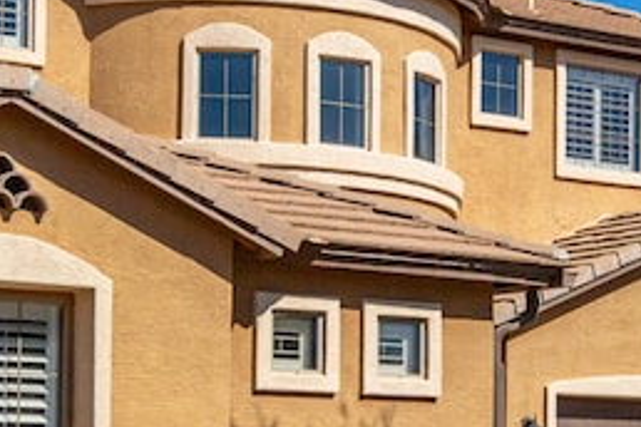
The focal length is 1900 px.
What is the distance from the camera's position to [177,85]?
20940mm

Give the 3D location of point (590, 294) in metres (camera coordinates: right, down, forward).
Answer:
(3.14, 0.95, 22.43)

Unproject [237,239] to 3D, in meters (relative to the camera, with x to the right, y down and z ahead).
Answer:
(-0.71, 0.22, 16.22)

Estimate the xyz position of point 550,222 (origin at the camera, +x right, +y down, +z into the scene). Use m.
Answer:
(2.93, 0.11, 24.54)

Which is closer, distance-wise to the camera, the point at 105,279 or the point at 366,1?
the point at 105,279

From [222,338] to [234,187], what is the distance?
2385mm

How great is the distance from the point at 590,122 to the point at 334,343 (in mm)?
9097

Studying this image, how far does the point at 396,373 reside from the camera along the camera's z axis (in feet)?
57.5

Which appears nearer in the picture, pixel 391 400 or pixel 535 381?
pixel 391 400

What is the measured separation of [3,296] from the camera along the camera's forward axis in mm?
15264

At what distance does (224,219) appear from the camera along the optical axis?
15924 millimetres

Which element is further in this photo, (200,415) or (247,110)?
(247,110)

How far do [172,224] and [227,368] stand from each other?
4.30 ft

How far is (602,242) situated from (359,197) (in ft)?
13.9

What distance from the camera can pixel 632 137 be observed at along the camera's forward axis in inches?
1009

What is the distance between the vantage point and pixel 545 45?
24846mm

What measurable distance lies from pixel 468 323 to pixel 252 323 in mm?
2408

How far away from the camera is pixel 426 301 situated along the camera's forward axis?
58.0ft

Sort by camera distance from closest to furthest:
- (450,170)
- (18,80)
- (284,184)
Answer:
(18,80)
(284,184)
(450,170)

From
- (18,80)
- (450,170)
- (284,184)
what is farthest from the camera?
(450,170)

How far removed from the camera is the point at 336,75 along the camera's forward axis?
2156 centimetres

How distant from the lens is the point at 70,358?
50.7 ft

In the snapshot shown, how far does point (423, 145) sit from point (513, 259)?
483cm
